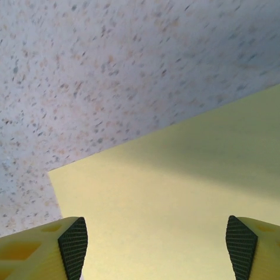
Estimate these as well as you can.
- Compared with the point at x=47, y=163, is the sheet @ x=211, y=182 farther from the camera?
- no
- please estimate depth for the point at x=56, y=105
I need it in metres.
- Its depth is about 0.164 m.
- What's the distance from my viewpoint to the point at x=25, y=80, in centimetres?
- That's 17.2 cm.
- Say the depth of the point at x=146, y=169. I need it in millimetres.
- Looks like 145 mm.
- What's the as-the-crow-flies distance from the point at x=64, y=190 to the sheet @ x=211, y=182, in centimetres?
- Best guess: 10.1 cm.
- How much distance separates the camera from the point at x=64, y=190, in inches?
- 6.5 in.
